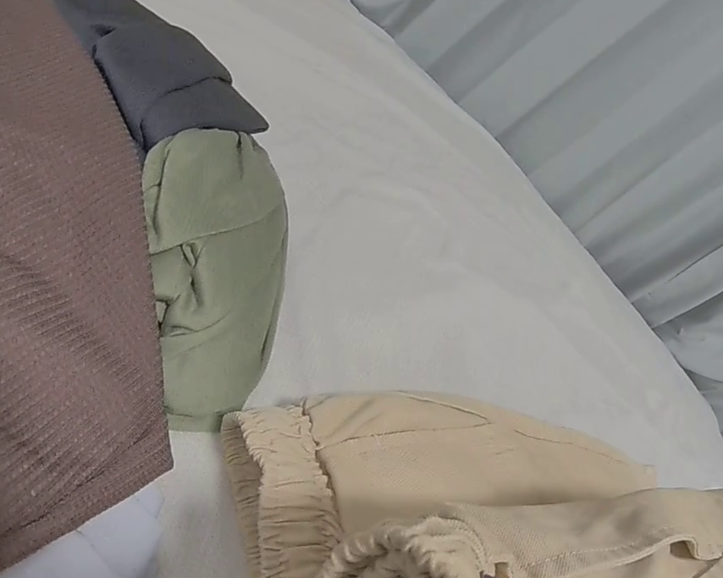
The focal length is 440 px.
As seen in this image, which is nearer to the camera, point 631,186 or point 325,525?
point 325,525

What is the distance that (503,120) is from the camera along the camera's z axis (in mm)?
1019

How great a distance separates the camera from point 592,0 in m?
0.807

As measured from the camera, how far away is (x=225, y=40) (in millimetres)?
362

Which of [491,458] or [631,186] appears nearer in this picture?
[491,458]

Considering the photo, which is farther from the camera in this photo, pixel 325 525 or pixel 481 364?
pixel 481 364

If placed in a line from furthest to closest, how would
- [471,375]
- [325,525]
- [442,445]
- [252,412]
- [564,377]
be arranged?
[564,377]
[471,375]
[442,445]
[252,412]
[325,525]

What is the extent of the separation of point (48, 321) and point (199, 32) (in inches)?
12.60

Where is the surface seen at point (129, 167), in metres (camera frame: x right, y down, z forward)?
(-0.084, -0.044, 0.153)

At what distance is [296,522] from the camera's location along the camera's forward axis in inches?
5.06

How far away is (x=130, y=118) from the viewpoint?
165 millimetres

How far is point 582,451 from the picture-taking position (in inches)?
11.83

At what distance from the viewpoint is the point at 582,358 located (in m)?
0.482

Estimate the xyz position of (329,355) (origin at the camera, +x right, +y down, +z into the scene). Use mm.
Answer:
(-17, 34, 223)

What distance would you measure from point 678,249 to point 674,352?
34.5cm

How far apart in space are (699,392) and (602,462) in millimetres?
1289

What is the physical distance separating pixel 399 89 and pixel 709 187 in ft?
2.884

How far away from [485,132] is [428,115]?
340 mm

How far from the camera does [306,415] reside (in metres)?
0.172

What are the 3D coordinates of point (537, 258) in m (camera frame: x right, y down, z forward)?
(0.258, -0.050, 0.620)

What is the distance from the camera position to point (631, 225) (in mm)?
1055

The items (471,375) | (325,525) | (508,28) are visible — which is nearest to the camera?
(325,525)

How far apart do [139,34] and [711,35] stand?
45.04 inches
